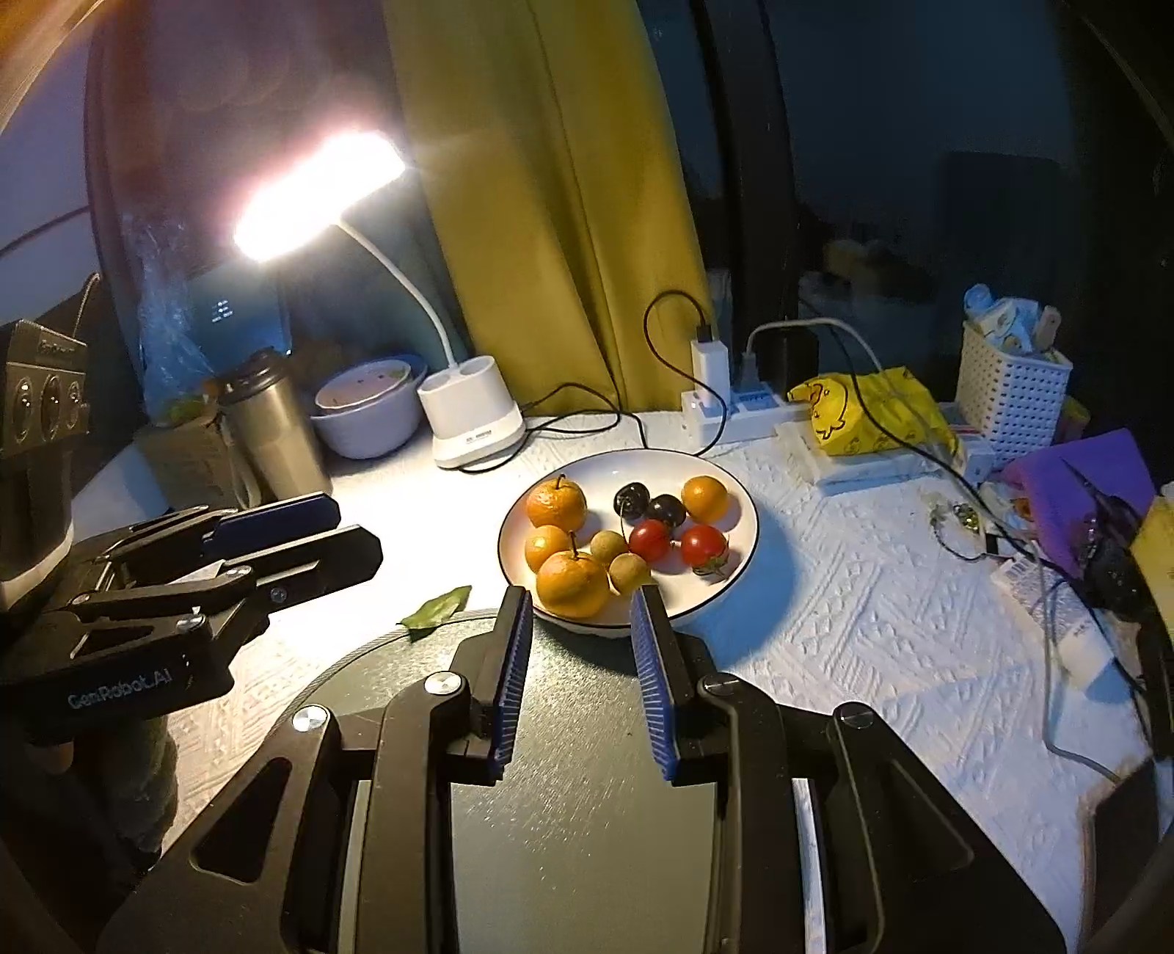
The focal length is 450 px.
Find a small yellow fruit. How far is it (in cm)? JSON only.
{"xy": [544, 541], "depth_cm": 29.3}
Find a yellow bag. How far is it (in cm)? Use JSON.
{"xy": [841, 428], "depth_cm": 31.7}
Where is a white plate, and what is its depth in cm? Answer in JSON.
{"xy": [662, 472], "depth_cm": 36.0}
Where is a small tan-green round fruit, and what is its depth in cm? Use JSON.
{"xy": [609, 544], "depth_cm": 29.5}
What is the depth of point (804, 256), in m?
0.40
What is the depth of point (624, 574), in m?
0.27
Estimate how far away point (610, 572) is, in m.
0.27
